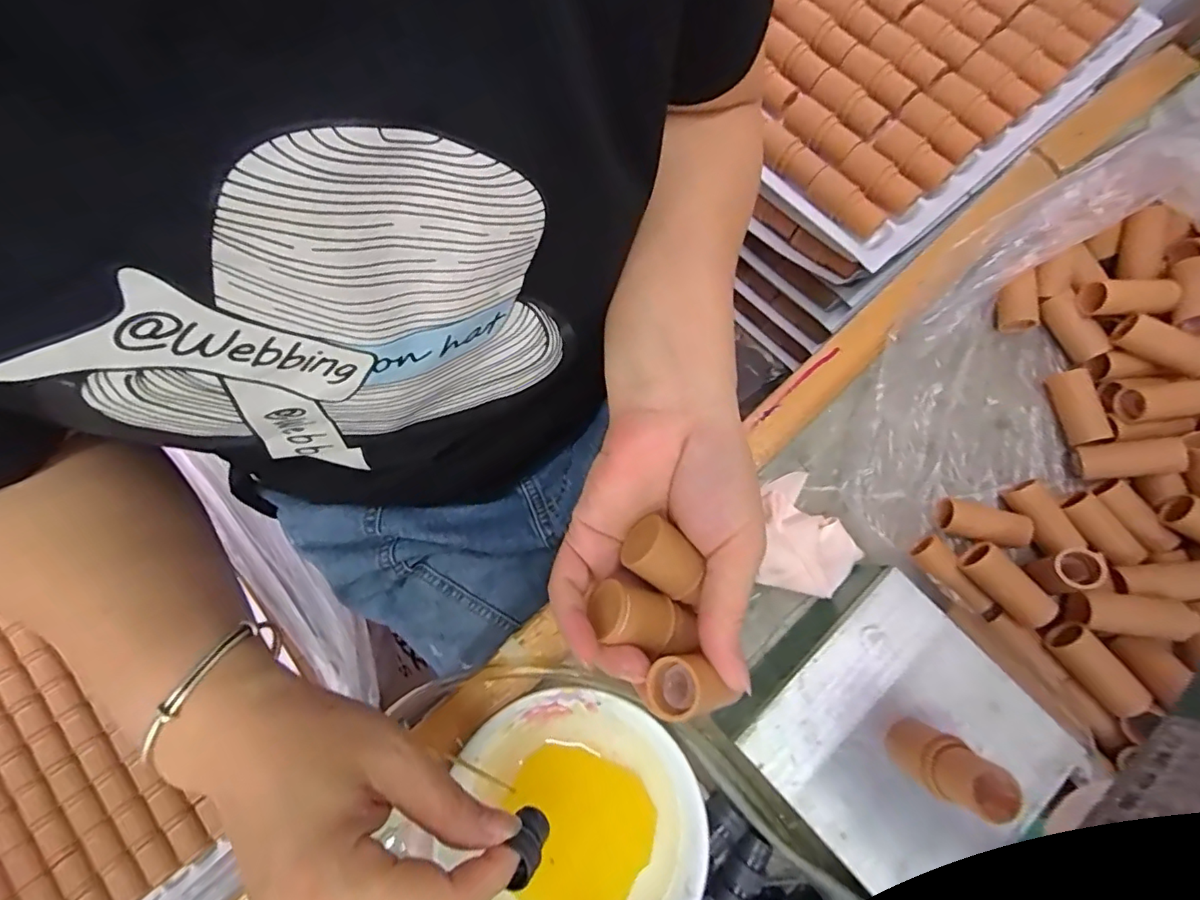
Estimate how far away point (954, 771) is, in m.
0.218
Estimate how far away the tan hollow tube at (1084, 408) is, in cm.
33.2
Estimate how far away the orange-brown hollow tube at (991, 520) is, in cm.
32.1
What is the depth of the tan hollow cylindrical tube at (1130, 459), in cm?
31.4
